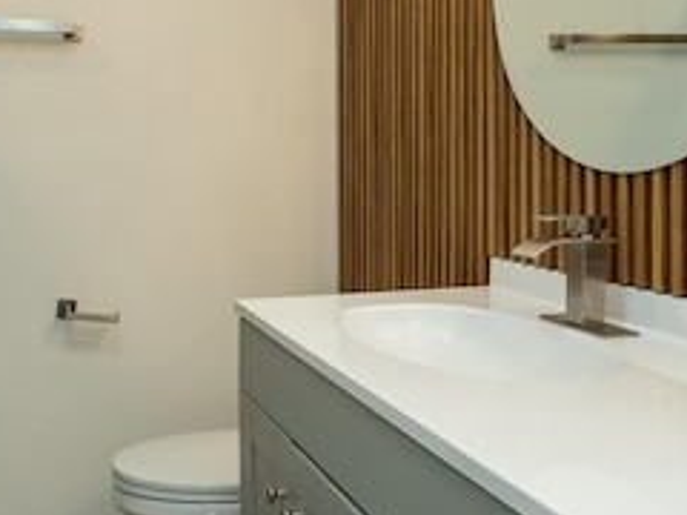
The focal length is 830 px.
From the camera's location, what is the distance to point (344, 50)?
95.4 inches

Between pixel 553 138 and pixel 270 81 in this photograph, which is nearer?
pixel 553 138

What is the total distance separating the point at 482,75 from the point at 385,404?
3.29 feet

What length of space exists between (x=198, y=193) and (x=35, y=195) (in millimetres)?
459

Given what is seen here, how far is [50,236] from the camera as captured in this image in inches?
87.0

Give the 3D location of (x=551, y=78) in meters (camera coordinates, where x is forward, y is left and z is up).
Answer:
(1.58, -0.38, 0.34)

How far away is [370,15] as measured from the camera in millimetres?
2258

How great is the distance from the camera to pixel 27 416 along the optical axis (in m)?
2.24

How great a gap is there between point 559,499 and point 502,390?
1.07 ft

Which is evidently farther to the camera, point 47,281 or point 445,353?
point 47,281

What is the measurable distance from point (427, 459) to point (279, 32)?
174cm

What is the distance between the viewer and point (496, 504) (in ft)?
2.61

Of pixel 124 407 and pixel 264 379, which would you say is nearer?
pixel 264 379

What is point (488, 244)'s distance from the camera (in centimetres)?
180

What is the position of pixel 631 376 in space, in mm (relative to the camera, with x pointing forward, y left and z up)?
(1139, -359, -146)

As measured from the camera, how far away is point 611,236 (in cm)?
147

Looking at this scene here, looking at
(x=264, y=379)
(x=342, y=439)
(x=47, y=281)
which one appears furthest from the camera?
(x=47, y=281)

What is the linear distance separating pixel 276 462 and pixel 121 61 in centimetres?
130

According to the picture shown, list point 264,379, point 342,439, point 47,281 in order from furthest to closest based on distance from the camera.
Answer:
1. point 47,281
2. point 264,379
3. point 342,439

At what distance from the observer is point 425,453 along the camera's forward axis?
93 centimetres

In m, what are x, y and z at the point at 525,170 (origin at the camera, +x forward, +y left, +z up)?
(1.67, -0.34, 0.18)

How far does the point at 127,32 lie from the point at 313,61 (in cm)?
56

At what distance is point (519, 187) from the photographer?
1.69m
